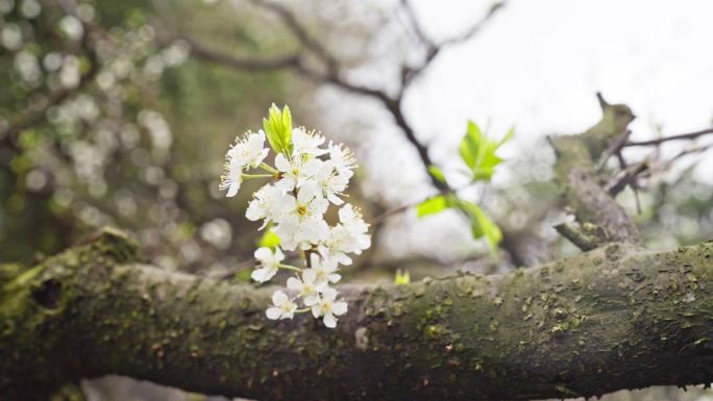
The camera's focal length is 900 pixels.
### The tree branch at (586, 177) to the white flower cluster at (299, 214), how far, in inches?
Around 7.6 in, point to point.

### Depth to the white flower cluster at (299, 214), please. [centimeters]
Roughly 40.5 cm from the viewpoint.

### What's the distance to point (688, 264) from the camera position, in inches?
It's roughly 15.6 in from the lens.

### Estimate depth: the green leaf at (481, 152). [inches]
It's about 21.2 in away.

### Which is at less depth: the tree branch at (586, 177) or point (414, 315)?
Point (414, 315) is closer to the camera.

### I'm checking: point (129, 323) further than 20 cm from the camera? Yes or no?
yes

